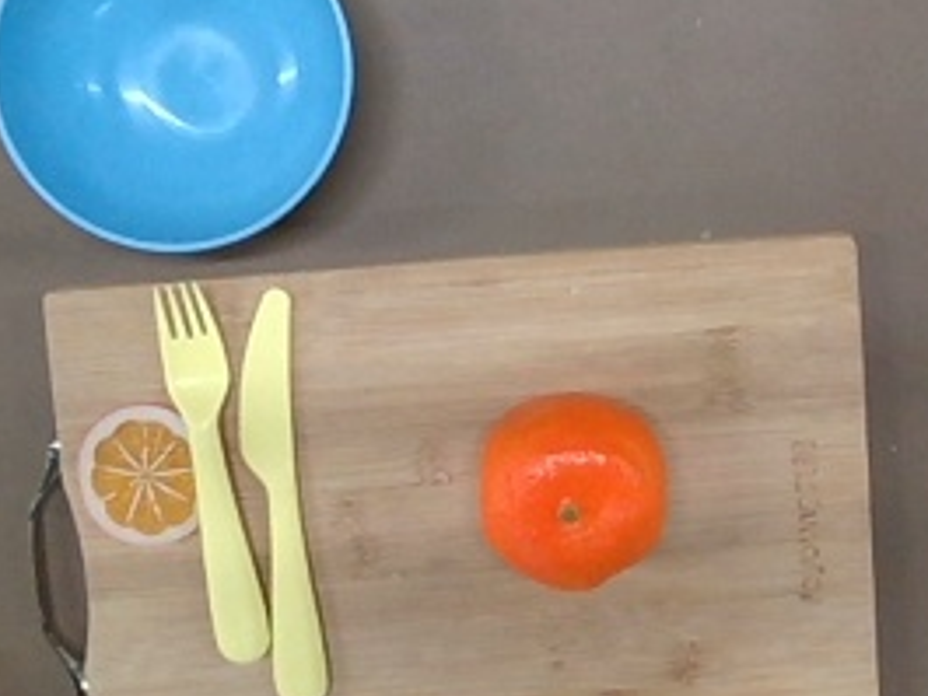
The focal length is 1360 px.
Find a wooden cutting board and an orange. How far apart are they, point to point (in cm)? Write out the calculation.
Wooden cutting board: pixel (695, 680), depth: about 56.6 cm
Orange: pixel (569, 466), depth: about 49.8 cm
Offset in the image plane: about 11.2 cm
Depth offset = 56.6 - 49.8 = 6.8 cm
Straight-line distance = sqrt(offset in the image plane^2 + depth offset^2) = sqrt(11.2^2 + 6.8^2) = 13.1 cm
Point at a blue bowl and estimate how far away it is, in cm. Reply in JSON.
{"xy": [173, 57], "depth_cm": 53.6}
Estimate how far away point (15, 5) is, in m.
0.498
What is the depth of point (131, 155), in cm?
53.0
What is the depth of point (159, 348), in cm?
54.6
